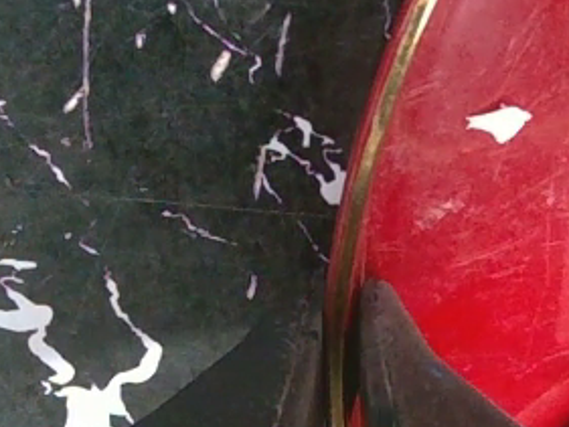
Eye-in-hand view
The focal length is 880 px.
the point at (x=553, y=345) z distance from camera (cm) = 15.9
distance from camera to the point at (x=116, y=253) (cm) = 14.4
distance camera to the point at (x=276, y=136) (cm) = 13.5
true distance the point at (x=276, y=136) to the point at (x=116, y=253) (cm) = 3.3
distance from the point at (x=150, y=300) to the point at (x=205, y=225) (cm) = 1.7
